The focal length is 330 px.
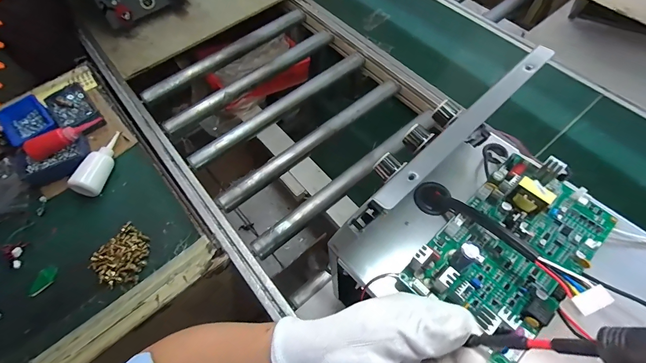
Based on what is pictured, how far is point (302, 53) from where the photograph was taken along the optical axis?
1045 mm

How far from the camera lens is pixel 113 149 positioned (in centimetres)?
81.7

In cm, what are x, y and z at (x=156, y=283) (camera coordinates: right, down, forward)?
(-33.8, 20.7, 66.2)

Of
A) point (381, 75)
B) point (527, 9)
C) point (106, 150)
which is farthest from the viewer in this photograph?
point (527, 9)

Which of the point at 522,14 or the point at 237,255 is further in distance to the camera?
the point at 522,14

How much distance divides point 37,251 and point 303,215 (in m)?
0.58

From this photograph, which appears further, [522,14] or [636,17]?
[522,14]

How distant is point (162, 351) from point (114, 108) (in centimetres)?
83.5

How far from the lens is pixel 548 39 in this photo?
942 mm

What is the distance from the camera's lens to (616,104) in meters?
0.85

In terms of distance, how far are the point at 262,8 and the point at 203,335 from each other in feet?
3.68

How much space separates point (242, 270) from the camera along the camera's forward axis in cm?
68.0

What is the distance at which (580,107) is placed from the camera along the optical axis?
864 mm

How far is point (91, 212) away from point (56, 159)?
0.569 feet

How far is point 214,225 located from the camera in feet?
2.39

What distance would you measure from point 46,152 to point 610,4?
116.4 cm

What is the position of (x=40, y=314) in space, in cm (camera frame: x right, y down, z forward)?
(-56.6, 26.8, 65.2)

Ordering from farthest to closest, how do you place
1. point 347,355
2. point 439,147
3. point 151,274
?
1. point 151,274
2. point 439,147
3. point 347,355

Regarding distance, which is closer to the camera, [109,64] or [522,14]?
[109,64]

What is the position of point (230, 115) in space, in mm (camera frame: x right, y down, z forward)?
(-345, -248, 1218)

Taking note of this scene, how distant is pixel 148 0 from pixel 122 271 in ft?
2.84

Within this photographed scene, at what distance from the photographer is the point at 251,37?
1107 millimetres

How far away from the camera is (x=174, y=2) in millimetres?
1088
